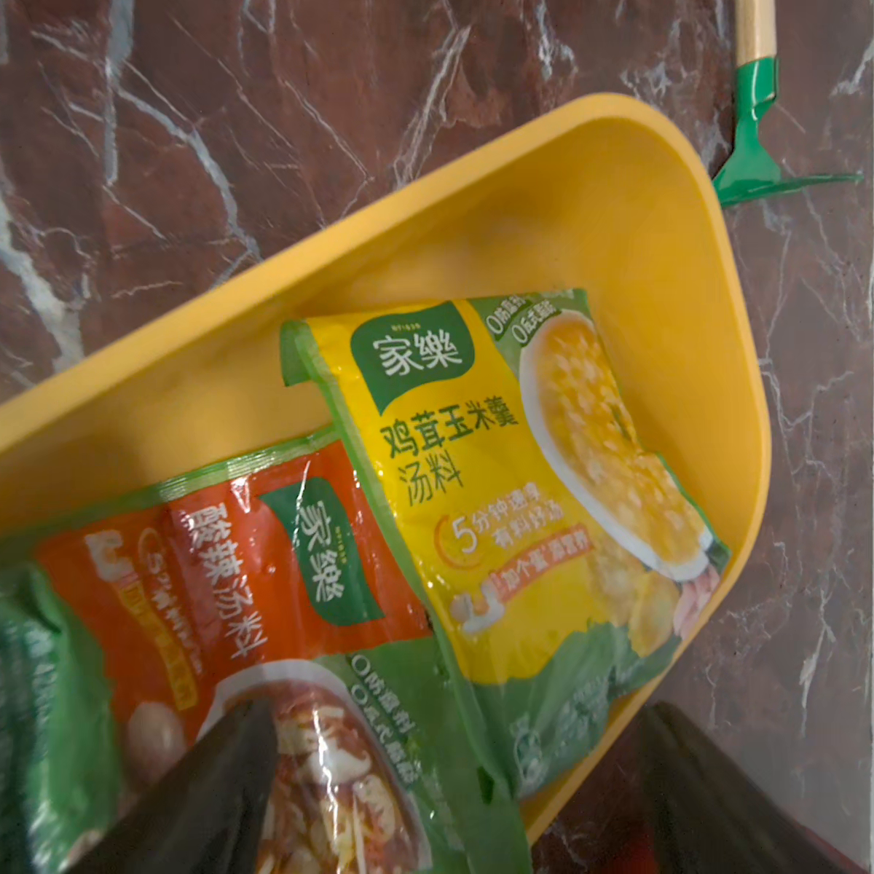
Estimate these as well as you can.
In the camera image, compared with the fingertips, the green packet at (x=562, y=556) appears higher.
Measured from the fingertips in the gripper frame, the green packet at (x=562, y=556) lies 3 cm right, 0 cm up and 4 cm forward.
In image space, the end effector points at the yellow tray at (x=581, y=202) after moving up.
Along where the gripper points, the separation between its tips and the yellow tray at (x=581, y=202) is 13 cm.
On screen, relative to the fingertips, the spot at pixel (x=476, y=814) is lower.
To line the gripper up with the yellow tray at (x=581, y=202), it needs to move 4 cm right.
